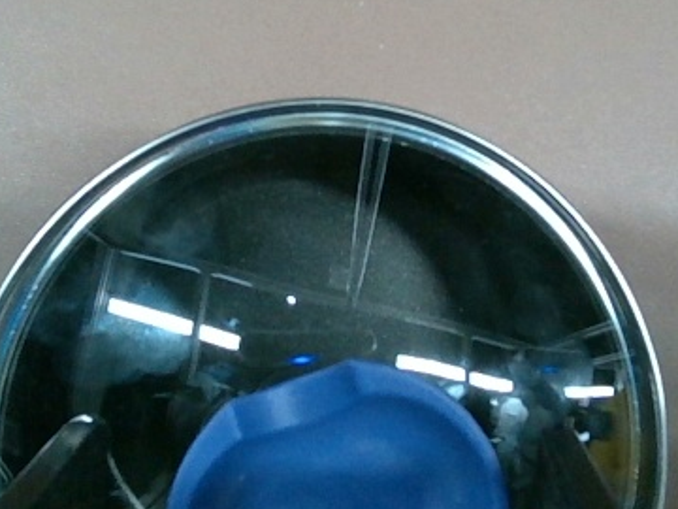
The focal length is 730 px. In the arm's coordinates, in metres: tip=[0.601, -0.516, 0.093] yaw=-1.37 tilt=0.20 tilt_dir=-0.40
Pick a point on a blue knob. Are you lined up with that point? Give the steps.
Blue knob: pixel (336, 506)
Where the gripper would land: (323, 469)
Error right in the picture ≈ 0.000 m
Error up in the picture ≈ 0.004 m
Picture right, in the arm's axes = (cos(yaw), sin(yaw)) = (cos(-1.37), sin(-1.37)) = (0.199, -0.980)
Picture up, in the arm's axes = (-sin(yaw), cos(yaw)) = (0.980, 0.199)
Move = error right * picture right + error up * picture up = 0.000 * (0.199, -0.980) + 0.004 * (0.980, 0.199) = (0.004, 0.001) m
New position = tip + move = (0.601, -0.516) + (0.004, 0.001) = (0.605, -0.515) m
Length of the move = sqrt(0.004^2 + 0.001^2) = 0.004 m
Lined up (within 0.02 m)? 0.004 < 0.02, so yes
